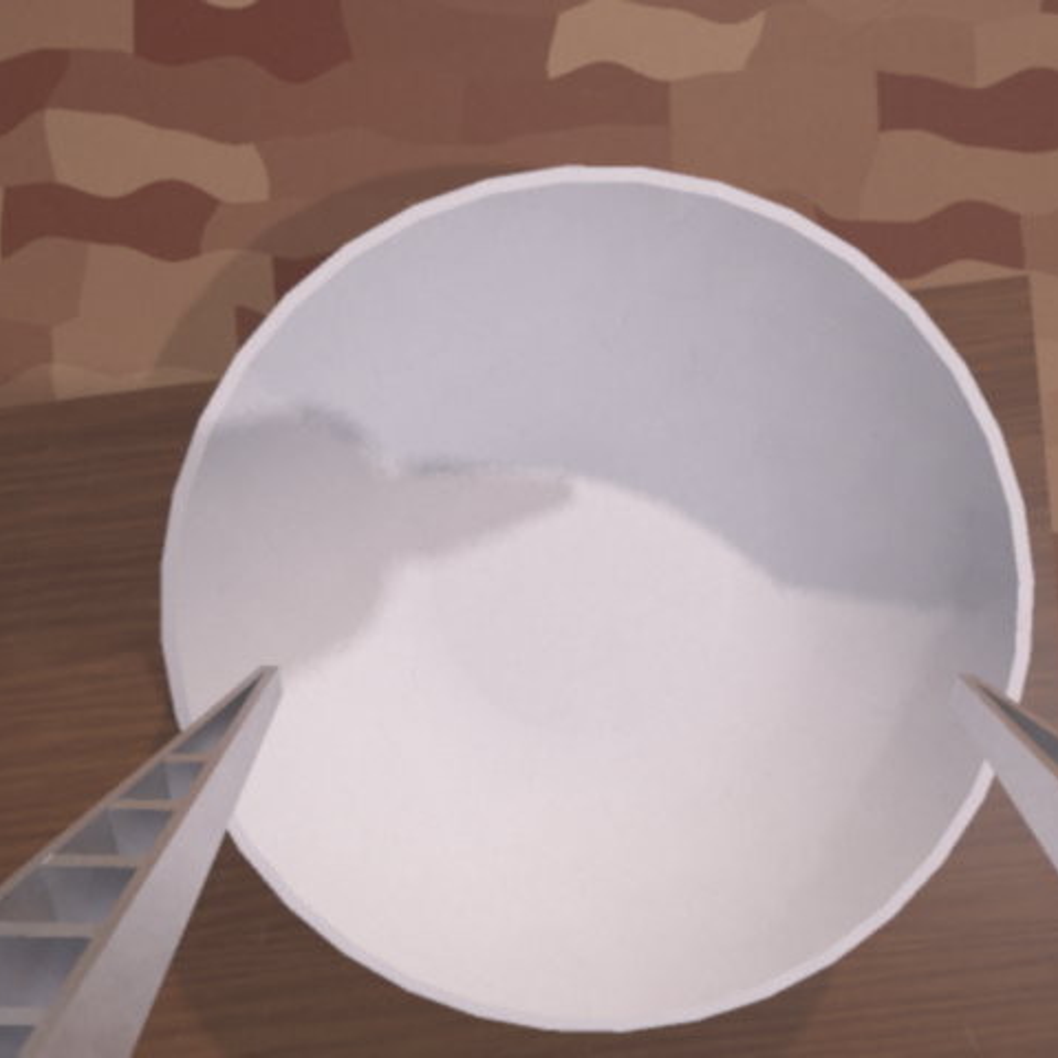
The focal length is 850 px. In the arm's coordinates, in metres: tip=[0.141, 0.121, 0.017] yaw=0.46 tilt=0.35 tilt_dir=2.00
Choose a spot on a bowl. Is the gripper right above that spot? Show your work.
Bowl: at (598, 596)
Spot straight below the gripper: (580, 599)
Gap right in the picture ≈ 0.005 m
Gap up in the picture ≈ 0.001 m
Picture right, in the arm's axes = (cos(yaw), sin(yaw)) = (cos(0.46), sin(0.46)) = (0.896, 0.444)
Picture up, in the arm's axes = (-sin(yaw), cos(yaw)) = (-0.444, 0.896)
Move = gap right · picture right + gap up · picture up = 0.005 · (0.896, 0.444) + 0.001 · (-0.444, 0.896) = (0.004, 0.003) m
Goal = tip + move = (0.141, 0.121) + (0.004, 0.003) = (0.145, 0.124) m
Distance to move = √(0.004² + 0.003²) = 0.005 m
Lined up (within 0.02 m)? 0.005 < 0.02, so yes
